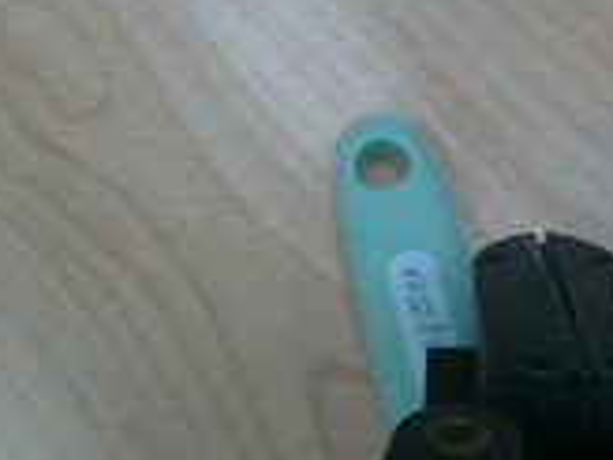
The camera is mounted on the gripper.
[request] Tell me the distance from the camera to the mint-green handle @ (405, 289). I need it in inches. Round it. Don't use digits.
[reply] Four inches.
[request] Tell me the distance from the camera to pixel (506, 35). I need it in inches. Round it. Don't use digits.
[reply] Five inches.
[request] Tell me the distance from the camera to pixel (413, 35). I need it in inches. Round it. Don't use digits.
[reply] Five inches.
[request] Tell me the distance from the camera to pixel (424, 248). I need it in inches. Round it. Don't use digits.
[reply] Four inches.
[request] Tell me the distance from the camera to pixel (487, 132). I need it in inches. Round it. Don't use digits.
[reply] Five inches.
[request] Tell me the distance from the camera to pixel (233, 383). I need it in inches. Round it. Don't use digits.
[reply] Five inches.
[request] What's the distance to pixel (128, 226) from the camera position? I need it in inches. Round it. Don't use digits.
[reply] Five inches.
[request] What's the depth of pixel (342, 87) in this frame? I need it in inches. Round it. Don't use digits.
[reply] Five inches.
